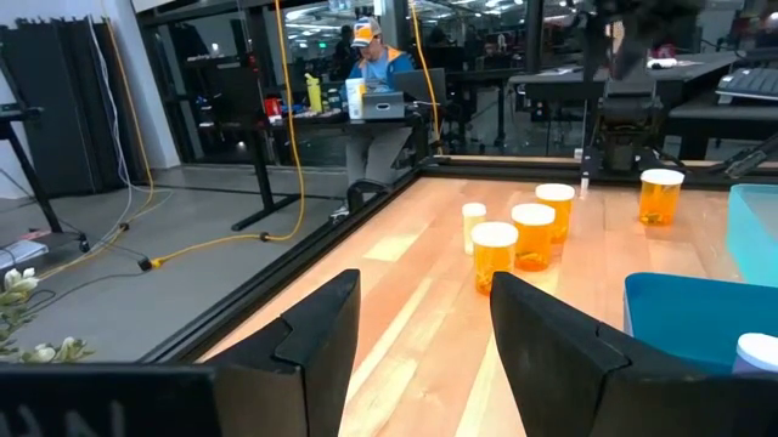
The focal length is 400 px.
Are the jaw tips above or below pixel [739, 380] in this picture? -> Above.
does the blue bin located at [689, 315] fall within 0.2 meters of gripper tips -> No.
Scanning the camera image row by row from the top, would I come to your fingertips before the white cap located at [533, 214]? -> No.
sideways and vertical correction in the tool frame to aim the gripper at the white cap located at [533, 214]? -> 142 millimeters right / 82 millimeters down.
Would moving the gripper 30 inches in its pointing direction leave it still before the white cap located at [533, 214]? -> No.
